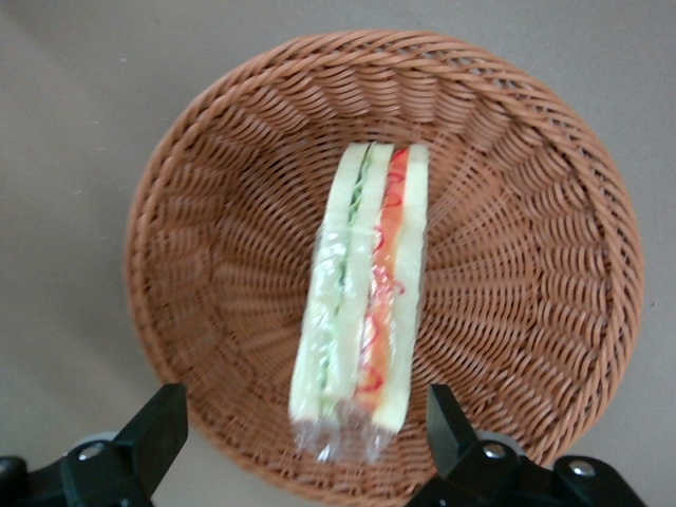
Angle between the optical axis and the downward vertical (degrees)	17°
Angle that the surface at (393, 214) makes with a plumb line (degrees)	42°
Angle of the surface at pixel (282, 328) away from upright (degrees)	84°
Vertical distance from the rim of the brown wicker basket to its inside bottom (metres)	0.049 m
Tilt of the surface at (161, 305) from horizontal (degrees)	62°
